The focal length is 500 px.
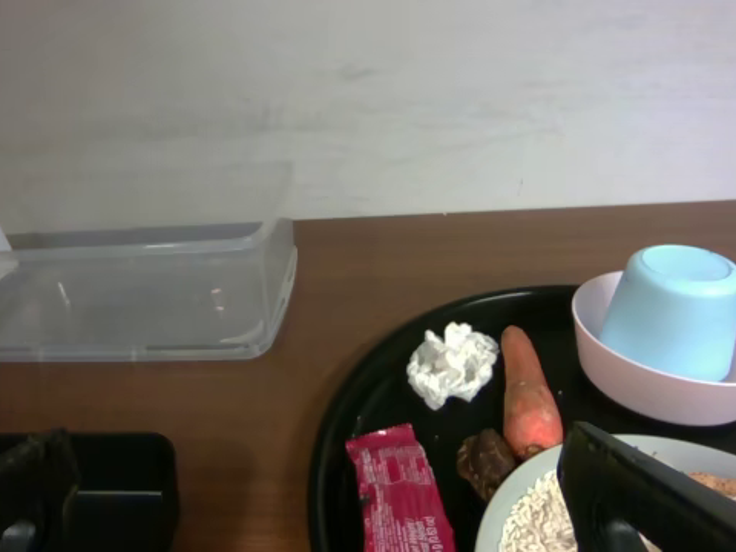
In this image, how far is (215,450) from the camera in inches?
12.26

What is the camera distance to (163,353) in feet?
1.291

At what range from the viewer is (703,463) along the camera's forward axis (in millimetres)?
273

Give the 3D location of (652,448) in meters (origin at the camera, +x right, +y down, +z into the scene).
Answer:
(0.154, 0.094, 0.283)

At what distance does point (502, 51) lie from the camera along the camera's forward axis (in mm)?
531

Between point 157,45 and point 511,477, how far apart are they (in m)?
0.543

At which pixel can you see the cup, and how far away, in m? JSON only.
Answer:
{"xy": [672, 312], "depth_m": 0.301}

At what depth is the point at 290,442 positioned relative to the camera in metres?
0.315

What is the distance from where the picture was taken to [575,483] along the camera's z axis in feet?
0.308

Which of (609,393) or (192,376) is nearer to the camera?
(609,393)

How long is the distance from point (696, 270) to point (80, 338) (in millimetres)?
450

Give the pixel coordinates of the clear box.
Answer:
[114, 284]

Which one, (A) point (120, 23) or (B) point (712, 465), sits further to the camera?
(A) point (120, 23)

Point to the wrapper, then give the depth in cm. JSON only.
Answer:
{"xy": [400, 491], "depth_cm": 26.1}

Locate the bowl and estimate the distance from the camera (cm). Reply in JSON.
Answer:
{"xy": [689, 397], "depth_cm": 29.7}

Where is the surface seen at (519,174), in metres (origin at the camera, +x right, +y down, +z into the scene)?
(0.173, -0.118, 0.595)

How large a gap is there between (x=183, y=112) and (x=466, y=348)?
42.7 cm

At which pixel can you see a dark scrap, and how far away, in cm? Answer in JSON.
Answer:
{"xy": [489, 459], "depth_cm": 27.9}

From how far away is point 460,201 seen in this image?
2.014 ft

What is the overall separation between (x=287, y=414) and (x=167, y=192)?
0.399 meters

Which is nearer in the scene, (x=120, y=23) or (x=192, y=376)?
(x=192, y=376)

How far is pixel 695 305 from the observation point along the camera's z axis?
0.296m
